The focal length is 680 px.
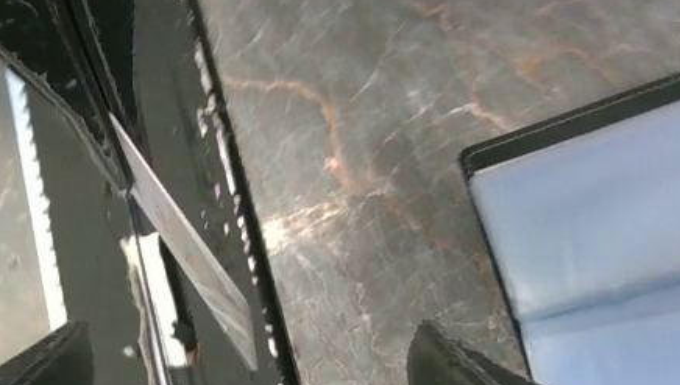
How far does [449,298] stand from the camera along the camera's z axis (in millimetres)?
289

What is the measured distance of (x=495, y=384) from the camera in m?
0.10

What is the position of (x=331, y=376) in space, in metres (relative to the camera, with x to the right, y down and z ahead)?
(-0.004, 0.083, 0.298)

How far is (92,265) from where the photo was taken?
0.35 meters

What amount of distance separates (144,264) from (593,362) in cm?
21.2

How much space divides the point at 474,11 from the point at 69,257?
23.9cm

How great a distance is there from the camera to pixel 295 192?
1.054 ft

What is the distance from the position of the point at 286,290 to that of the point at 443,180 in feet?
0.28

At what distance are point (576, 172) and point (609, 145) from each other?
1.4cm

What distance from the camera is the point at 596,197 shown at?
10.33 inches

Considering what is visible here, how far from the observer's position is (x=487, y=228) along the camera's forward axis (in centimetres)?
27.3

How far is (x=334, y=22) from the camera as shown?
332 millimetres

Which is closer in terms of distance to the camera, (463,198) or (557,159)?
(557,159)

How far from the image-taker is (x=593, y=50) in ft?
0.96

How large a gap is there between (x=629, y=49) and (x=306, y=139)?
13.8 cm

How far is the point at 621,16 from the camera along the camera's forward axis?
0.29m

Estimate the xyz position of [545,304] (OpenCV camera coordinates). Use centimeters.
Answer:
(7.8, 4.4, 26.7)

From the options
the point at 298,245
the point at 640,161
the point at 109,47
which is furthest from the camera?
the point at 298,245

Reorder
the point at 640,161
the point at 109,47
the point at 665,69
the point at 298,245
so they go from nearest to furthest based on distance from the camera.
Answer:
the point at 109,47
the point at 640,161
the point at 665,69
the point at 298,245

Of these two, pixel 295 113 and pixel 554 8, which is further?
pixel 295 113

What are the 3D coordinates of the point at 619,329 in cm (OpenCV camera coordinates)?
(10.2, 5.1, 25.7)

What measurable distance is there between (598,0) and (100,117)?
8.50 inches

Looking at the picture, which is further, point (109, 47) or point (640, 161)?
point (640, 161)
